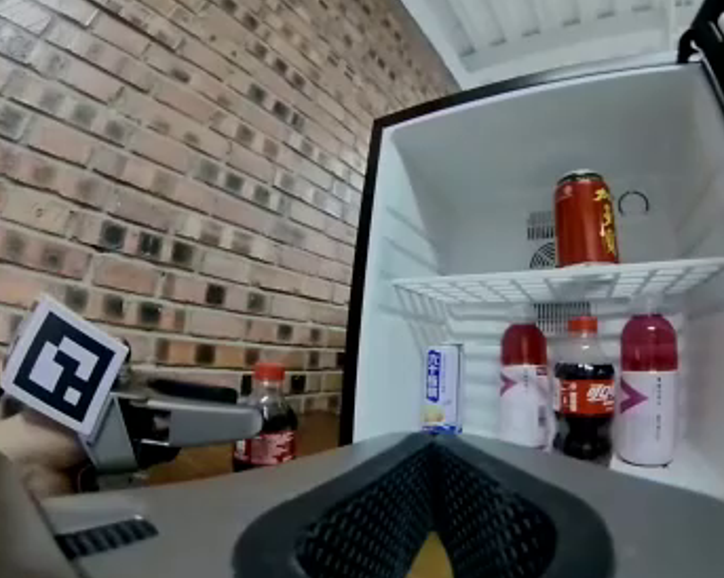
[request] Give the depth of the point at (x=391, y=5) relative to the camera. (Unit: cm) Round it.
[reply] 108
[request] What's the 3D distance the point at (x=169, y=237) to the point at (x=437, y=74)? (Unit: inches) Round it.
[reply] 57
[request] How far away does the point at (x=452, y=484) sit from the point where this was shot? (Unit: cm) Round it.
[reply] 9
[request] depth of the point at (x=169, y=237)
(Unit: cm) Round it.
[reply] 59
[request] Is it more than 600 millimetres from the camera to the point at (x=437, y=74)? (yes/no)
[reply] yes
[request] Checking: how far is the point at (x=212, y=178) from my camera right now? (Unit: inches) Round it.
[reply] 26
